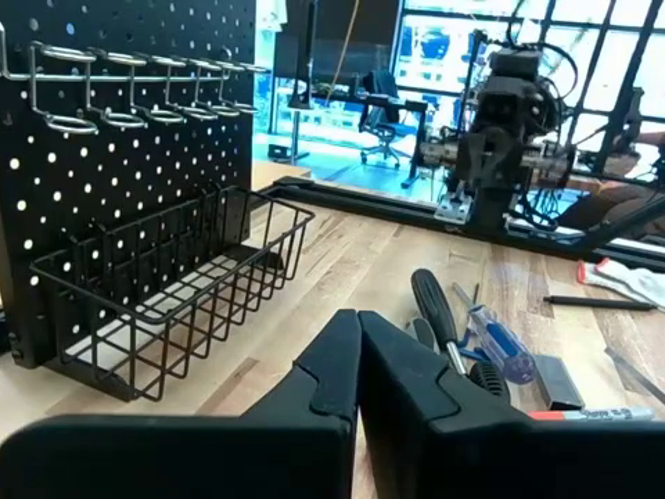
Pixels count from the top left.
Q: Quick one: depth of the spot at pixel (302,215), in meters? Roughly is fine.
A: 0.68 m
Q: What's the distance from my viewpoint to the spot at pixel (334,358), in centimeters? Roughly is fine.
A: 8 cm
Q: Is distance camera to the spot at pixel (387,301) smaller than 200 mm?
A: no
